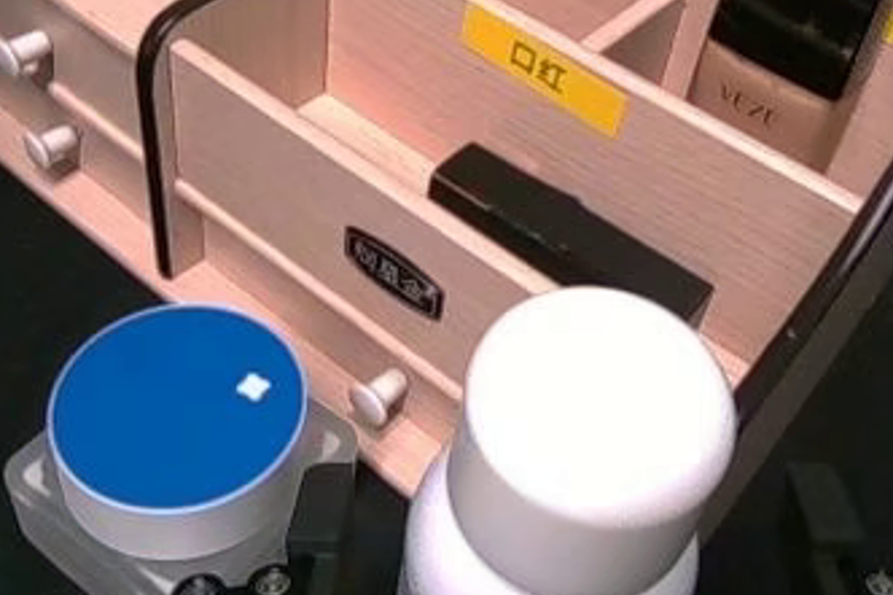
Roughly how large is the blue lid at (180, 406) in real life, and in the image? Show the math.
Physical span ≈ 5.3 cm
Edge pixels: (49, 406), (305, 406)
Span in the image = 305 − 49 = 256 px
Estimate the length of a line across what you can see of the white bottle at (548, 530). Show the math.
Physical span ≈ 4.0 cm
Edge pixels: (418, 494), (695, 571)
Span in the image = √((695 − 418)² + (571 − 494)²) = 288 px
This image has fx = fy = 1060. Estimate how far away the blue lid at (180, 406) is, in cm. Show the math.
Distance = focal length × physical span / span in the image = 1060 × 5.3 / 256 = 21.9 cm
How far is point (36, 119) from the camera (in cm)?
33.7
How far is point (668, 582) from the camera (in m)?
0.144
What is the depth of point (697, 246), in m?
0.260
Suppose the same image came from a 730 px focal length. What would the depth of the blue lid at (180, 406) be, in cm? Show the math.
Distance = focal length × physical span / span in the image = 730 × 5.3 / 256 = 15.1 cm
